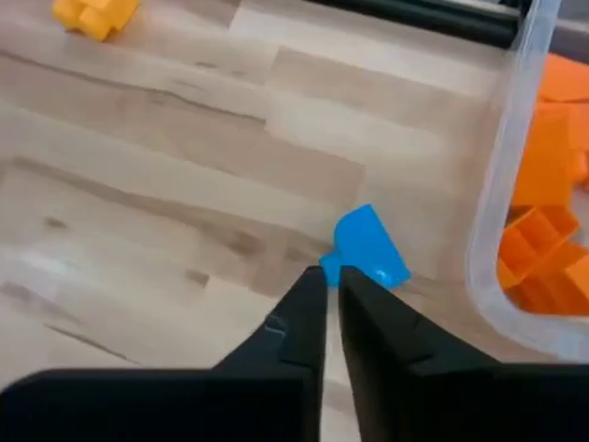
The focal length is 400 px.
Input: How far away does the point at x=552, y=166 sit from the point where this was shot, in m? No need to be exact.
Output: Approximately 0.28 m.
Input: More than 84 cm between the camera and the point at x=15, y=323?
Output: No
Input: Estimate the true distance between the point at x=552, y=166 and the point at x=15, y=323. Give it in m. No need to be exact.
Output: They're about 0.45 m apart.
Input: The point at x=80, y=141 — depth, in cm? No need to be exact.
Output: The camera is 38 cm from the point at x=80, y=141.
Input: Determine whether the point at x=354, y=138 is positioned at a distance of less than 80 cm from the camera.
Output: Yes
